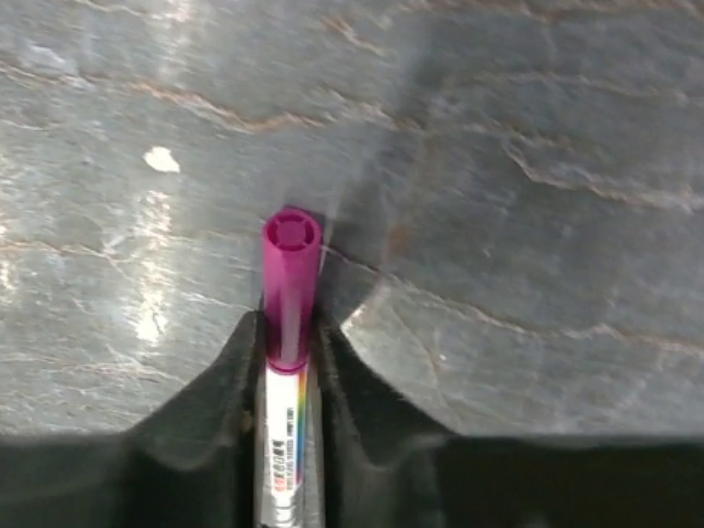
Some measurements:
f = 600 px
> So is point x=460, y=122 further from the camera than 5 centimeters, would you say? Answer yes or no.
Yes.
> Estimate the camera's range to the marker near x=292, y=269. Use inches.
5.0 inches.
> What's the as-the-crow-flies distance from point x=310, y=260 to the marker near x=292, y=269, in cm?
0.4 centimeters.
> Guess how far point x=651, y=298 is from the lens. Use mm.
131 millimeters.
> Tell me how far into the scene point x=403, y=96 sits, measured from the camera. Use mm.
109 millimeters.
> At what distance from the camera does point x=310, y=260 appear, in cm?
12.8 centimeters.
